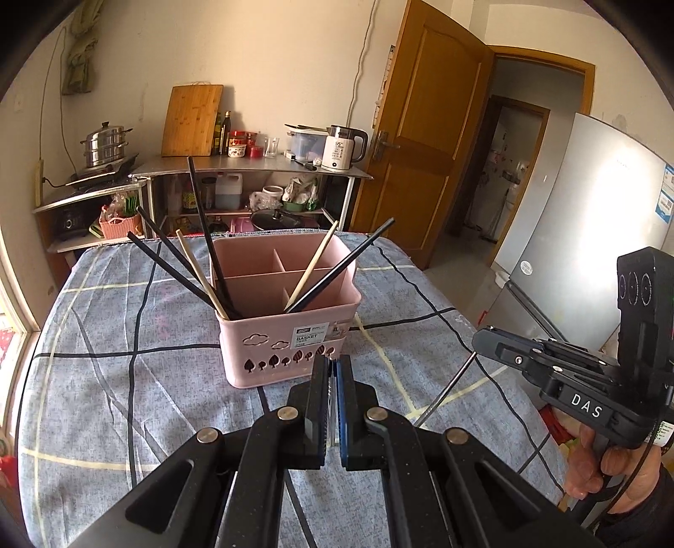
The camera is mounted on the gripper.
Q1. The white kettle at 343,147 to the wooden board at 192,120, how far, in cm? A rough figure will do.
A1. about 87 cm

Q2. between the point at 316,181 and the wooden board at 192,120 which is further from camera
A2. the point at 316,181

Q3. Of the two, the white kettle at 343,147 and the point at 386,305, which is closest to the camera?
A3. the point at 386,305

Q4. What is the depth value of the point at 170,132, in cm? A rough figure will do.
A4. about 102 cm

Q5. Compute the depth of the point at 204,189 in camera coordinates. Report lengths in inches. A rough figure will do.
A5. about 50 in

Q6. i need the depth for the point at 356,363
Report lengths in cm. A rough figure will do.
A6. about 33 cm

